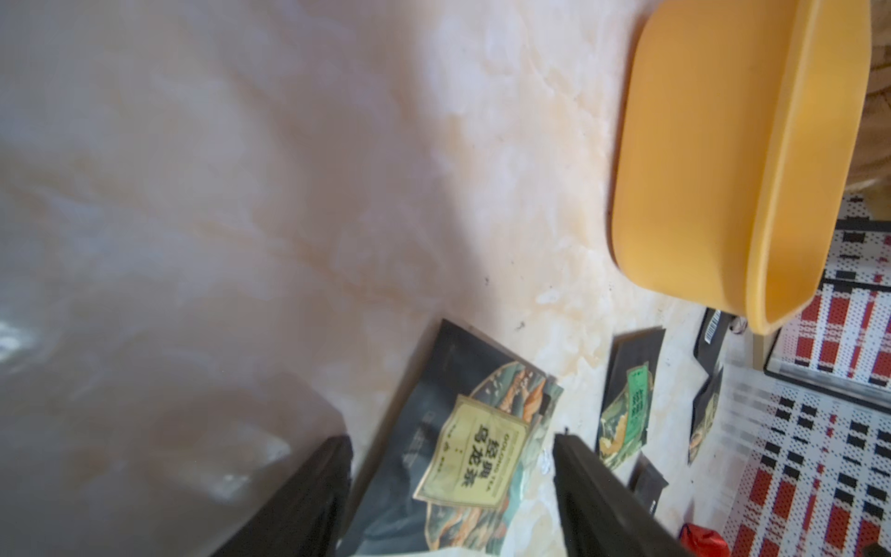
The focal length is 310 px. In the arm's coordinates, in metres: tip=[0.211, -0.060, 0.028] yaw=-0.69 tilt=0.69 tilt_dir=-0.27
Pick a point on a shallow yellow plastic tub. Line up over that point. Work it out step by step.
Shallow yellow plastic tub: at (747, 89)
Where the gripper would land: (413, 414)
Error right in the picture ≈ 0.108 m
Error up in the picture ≈ 0.107 m
Picture right, in the arm's axes = (cos(yaw), sin(yaw)) = (cos(-0.69), sin(-0.69)) = (0.771, -0.637)
Picture up, in the arm's axes = (-sin(yaw), cos(yaw)) = (0.637, 0.771)
Move = error right · picture right + error up · picture up = 0.108 · (0.771, -0.637) + 0.107 · (0.637, 0.771) = (0.151, 0.014) m
Goal = tip + move = (0.211, -0.060) + (0.151, 0.014) = (0.362, -0.046) m
Distance to move = √(0.151² + 0.014²) = 0.152 m
Lined up before moving (within 0.02 m)? 0.152 ≥ 0.02, so no
